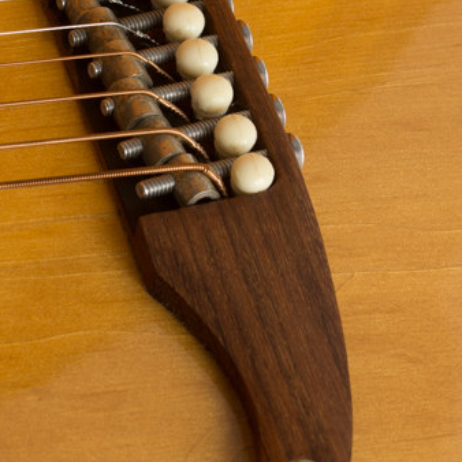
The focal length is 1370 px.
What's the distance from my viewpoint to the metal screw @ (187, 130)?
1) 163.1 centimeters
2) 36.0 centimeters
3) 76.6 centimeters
2
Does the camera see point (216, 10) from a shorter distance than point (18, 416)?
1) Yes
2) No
2
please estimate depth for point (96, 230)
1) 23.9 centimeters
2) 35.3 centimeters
2
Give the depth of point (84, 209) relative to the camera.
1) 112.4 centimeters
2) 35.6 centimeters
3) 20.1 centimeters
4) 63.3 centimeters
2
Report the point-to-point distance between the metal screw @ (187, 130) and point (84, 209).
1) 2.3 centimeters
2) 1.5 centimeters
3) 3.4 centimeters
3
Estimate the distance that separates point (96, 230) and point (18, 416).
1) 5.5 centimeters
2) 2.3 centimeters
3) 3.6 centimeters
1
